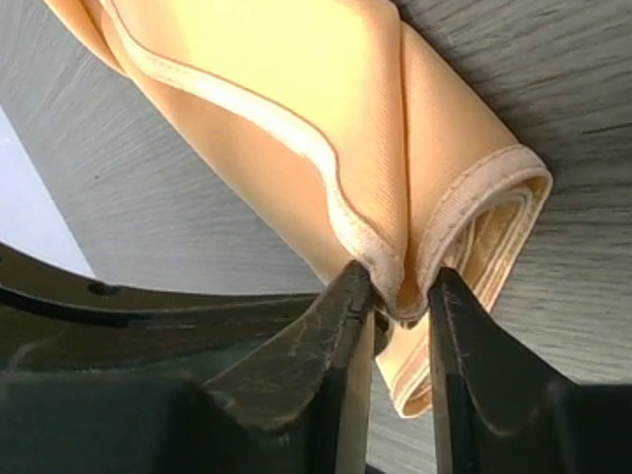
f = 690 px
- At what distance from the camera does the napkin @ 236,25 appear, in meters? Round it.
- Its depth is about 0.18 m.
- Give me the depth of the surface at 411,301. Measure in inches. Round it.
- Estimated at 6 in.
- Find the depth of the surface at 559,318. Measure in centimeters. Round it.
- It's 15 cm away.
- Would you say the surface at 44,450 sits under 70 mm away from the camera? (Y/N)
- Y
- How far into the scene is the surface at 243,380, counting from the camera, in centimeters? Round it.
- Roughly 9 cm.
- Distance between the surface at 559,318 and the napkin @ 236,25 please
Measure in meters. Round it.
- 0.11 m
